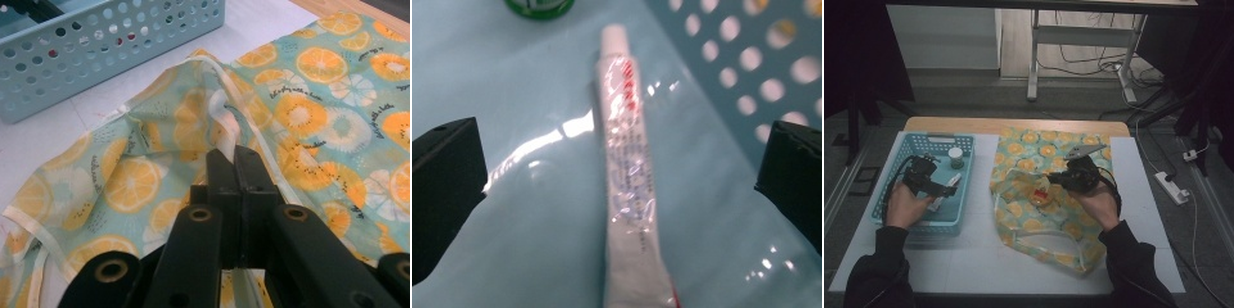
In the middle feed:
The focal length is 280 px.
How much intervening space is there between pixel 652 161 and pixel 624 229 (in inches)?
1.54

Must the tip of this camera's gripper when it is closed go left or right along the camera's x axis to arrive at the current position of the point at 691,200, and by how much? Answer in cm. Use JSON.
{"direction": "right", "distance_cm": 3.7}

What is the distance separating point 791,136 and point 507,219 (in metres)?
0.113

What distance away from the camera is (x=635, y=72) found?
0.122 meters

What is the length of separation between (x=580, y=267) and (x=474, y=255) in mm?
48

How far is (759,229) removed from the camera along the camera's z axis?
0.138 m

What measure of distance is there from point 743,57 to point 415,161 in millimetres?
118

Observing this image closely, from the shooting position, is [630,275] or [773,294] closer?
[630,275]

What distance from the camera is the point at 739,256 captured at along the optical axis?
134 mm

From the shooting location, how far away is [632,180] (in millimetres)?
115

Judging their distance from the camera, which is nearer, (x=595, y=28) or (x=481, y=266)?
(x=481, y=266)

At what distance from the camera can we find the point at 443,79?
0.431 feet

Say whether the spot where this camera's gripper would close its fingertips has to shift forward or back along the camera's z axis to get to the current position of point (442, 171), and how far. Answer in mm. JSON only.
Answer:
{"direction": "back", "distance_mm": 43}

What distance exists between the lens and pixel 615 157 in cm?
11.6

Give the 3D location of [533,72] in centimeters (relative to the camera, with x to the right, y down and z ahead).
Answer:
(-4.2, -4.1, 13.7)

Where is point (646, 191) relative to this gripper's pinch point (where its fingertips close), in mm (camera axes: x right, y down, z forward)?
(13, 20, 7)

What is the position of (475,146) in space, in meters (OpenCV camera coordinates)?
(-0.041, -0.002, 0.079)

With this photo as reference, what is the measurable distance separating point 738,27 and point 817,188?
71 millimetres

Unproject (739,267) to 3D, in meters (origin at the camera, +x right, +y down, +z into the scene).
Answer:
(0.057, 0.053, 0.133)

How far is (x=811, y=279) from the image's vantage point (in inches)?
5.35

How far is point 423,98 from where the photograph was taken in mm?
129

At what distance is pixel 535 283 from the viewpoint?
0.122m

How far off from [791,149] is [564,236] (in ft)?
0.311

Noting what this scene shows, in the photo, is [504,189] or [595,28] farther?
[595,28]

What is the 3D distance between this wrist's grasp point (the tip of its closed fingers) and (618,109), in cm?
1.8
